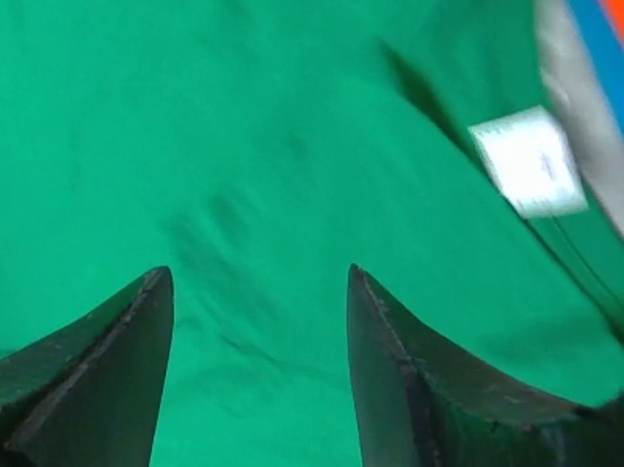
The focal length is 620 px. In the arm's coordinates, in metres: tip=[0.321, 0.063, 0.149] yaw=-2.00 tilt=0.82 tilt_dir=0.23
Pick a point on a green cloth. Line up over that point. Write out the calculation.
Green cloth: at (163, 72)
Going straight down, the gripper lands at: (438, 186)
Gap right in the image ≈ -0.152 m
Gap up in the image ≈ 0.041 m
Image right, in the arm's axes = (cos(yaw), sin(yaw)) = (cos(-2.00), sin(-2.00)) = (-0.416, -0.909)
Image up, in the arm's axes = (-sin(yaw), cos(yaw)) = (0.909, -0.416)
Move = gap right × image right + gap up × image up = -0.152 × (-0.416, -0.909) + 0.041 × (0.909, -0.416) = (0.101, 0.121) m
Goal = tip + move = (0.321, 0.063) + (0.101, 0.121) = (0.422, 0.184) m
Distance to move = √(0.101² + 0.121²) = 0.158 m
Lined up already (within 0.02 m)? 0.158 ≥ 0.02, so no
